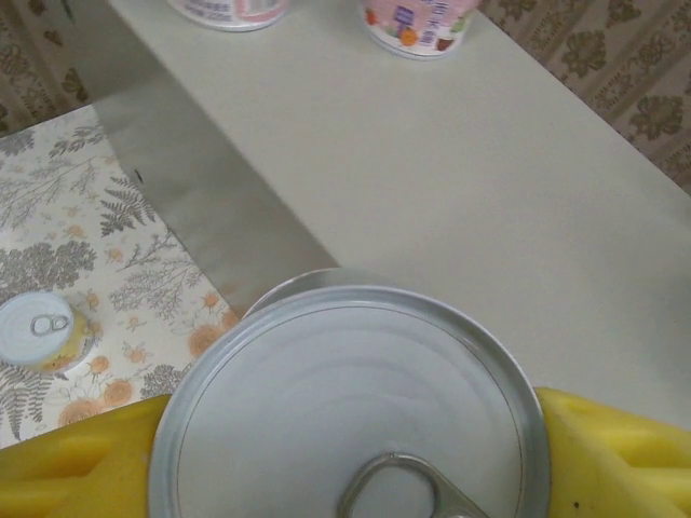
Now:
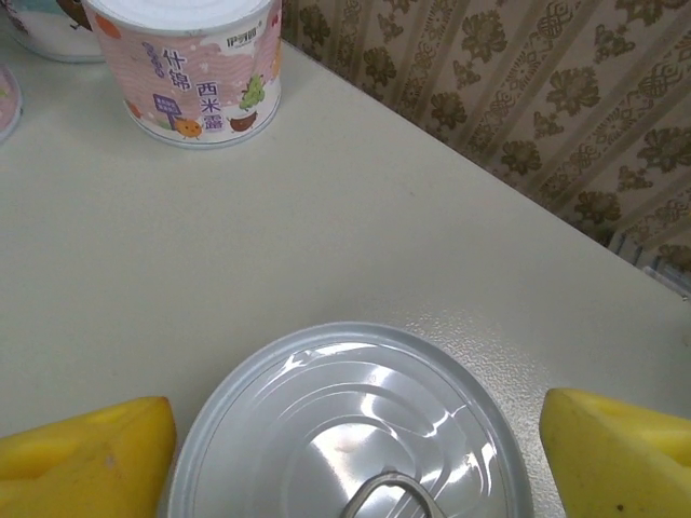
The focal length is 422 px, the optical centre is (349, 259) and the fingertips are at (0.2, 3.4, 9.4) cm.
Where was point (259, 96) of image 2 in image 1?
[462, 26]
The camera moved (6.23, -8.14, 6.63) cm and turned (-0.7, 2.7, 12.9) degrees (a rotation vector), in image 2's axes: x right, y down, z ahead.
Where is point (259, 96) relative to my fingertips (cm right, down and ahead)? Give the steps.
Match in image 1: (462, 26)
Lens distortion: small
With the camera's turn undone = (462, 26) rotated by (0.7, -2.7, -12.9) degrees = (387, 4)
Shift in x = 387 - 259 = 128 px
Pixels from centre = 387 - 349 = 38 px
Depth = (focal length * move right - pixels from centre * move ahead) / shift = (422 * 6.23 - 38 * 6.63) / 128 = (2629.06 - 251.94) / 128 = 2377.12 / 128 = 18.6 cm
Right of the camera = (x - centre x) * depth / focal length = (259 - 349) * 18.6 / 422 = -4.0 cm
Down from the camera = (y - centre y) * depth / focal length = (96 - 259) * 18.6 / 422 = -7.2 cm
From the fingertips = (right, down, depth) - fingertips = (-4.0, -7.2, 18.6) - (0.2, 3.4, 9.4) = (-4.2, -10.6, 9.2) cm
Is that point where the fingertips would close? no
